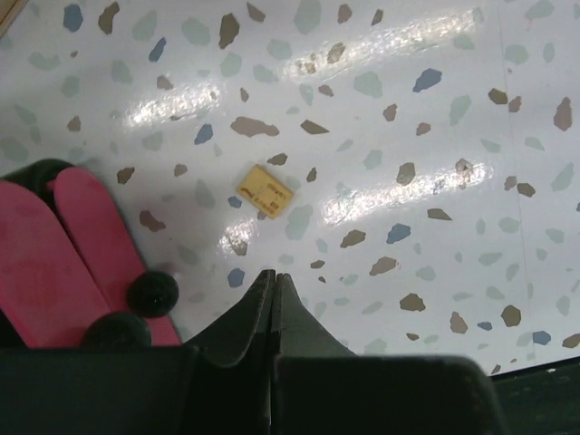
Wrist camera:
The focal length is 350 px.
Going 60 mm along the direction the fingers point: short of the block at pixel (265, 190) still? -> yes
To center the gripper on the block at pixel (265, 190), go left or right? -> Easy: left.
